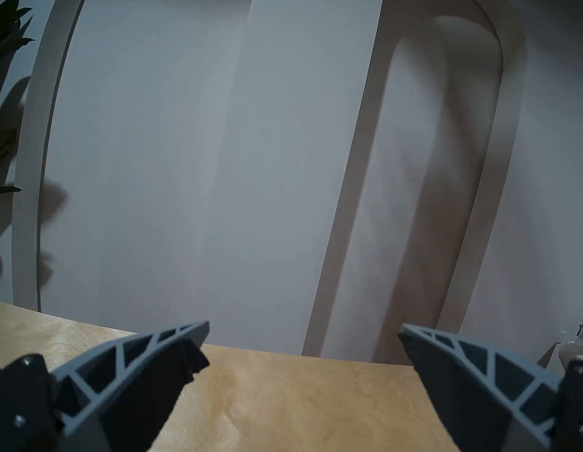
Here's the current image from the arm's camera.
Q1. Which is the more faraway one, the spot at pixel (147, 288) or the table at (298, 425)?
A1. The spot at pixel (147, 288), it's more distant.

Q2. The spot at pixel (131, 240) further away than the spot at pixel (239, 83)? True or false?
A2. true

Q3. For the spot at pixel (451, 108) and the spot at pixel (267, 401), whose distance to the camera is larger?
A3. The spot at pixel (451, 108) is further away.

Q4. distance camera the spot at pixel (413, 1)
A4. Around 4.2 ft.

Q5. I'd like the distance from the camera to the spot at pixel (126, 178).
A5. 4.1 ft.

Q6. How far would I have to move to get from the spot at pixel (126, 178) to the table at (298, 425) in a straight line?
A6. ~4.3 ft

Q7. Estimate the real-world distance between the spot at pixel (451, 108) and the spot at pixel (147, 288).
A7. About 5.7 ft, straight-line.

